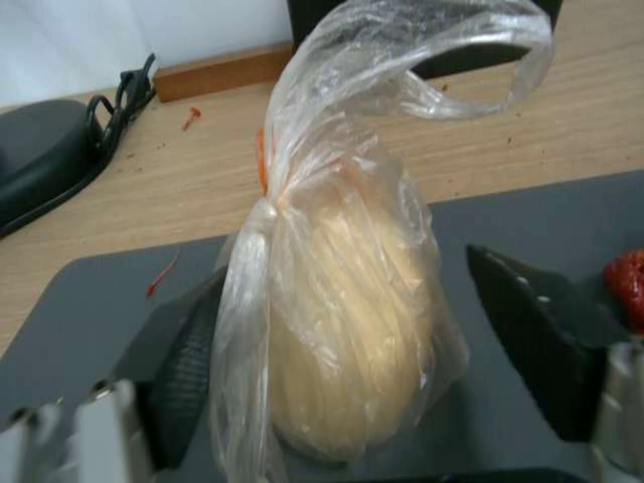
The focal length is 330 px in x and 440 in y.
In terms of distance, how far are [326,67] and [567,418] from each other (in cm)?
9.2

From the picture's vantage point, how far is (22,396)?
6.11 inches

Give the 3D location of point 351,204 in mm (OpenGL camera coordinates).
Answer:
(10, 9, -103)

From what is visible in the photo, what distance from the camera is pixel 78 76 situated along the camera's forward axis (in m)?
0.387

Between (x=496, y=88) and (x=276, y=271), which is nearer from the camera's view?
(x=276, y=271)

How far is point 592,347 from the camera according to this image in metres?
0.072

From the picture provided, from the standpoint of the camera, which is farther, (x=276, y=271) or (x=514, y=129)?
(x=514, y=129)

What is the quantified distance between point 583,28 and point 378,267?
1.138 feet

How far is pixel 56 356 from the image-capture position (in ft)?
0.547

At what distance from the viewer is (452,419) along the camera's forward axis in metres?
0.120

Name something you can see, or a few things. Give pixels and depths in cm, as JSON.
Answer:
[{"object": "pale bun", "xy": [342, 314], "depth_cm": 9.7}]

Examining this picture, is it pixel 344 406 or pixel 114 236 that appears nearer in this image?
pixel 344 406

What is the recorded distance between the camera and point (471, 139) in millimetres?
227

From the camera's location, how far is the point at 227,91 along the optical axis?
347 millimetres

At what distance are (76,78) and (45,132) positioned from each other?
0.472 ft

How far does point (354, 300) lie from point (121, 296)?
15.2cm

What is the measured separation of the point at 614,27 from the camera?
0.986 ft

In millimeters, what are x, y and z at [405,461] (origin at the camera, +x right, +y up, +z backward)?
(29, -57, -114)
